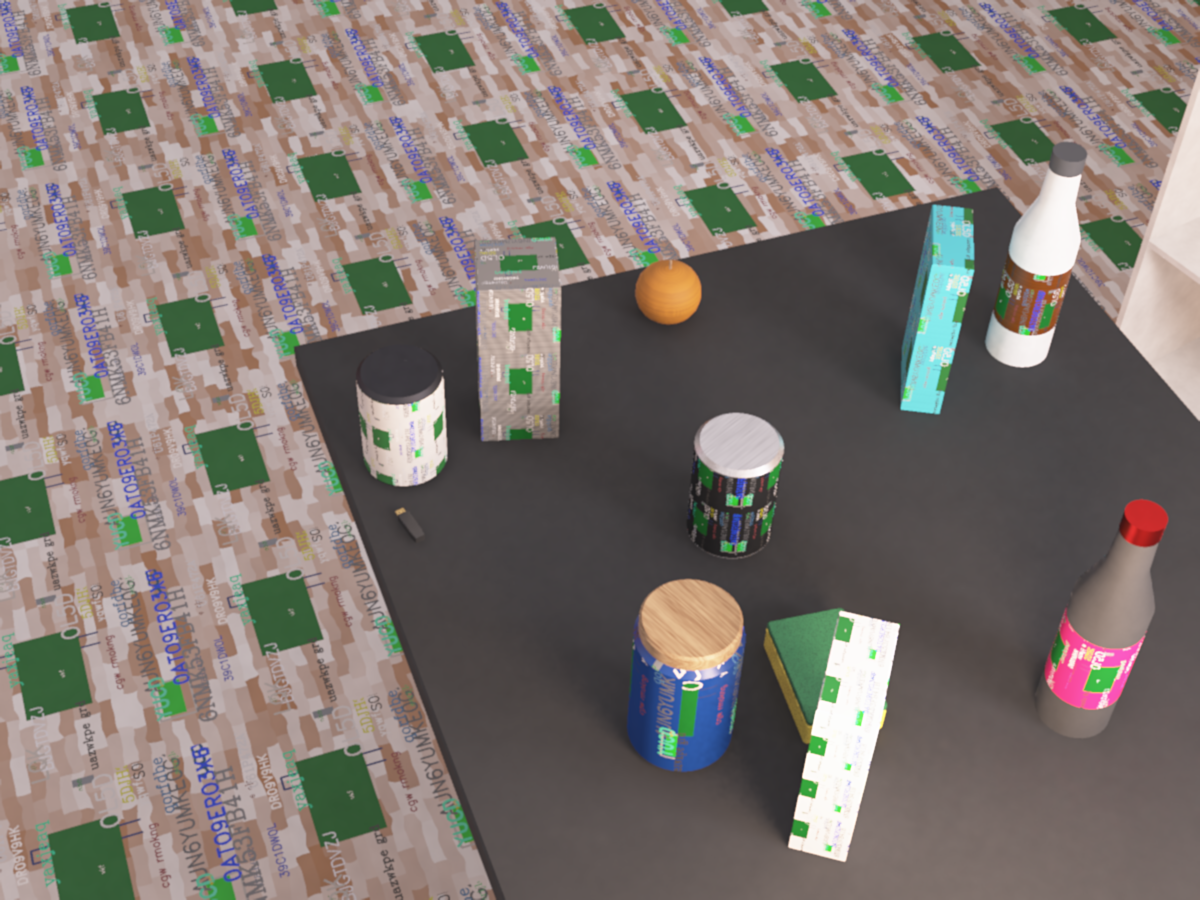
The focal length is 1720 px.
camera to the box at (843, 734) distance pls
1.17 metres, roughly.
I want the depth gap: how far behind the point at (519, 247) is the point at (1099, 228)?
Around 1.33 metres, I think.
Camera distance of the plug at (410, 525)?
Somewhere near 1.48 metres.
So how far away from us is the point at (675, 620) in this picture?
Approximately 1.25 metres.
